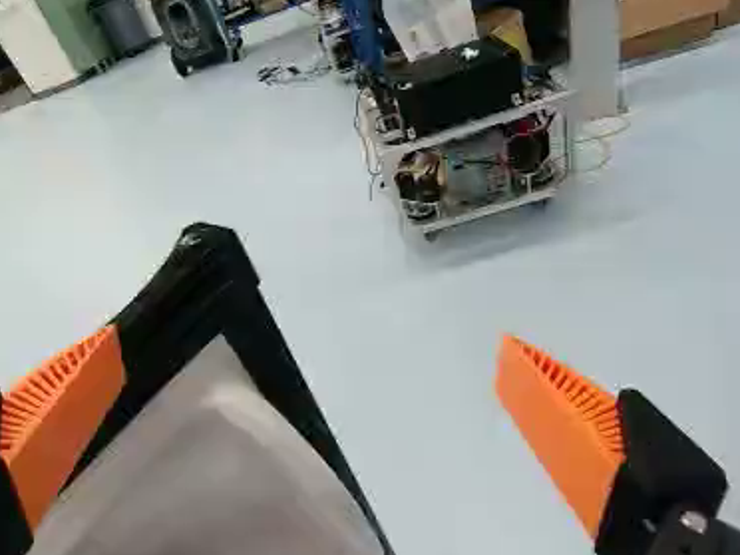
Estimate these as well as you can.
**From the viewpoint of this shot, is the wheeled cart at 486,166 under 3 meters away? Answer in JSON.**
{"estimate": true}

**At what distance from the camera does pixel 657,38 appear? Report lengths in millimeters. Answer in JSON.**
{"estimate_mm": 2079}

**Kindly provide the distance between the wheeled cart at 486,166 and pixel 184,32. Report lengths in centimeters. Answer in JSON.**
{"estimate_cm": 384.5}

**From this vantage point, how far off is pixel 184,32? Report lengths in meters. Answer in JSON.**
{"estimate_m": 4.026}

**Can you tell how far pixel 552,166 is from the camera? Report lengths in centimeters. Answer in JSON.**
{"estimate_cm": 138.5}

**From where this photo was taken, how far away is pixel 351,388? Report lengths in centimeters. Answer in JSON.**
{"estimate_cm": 114.7}

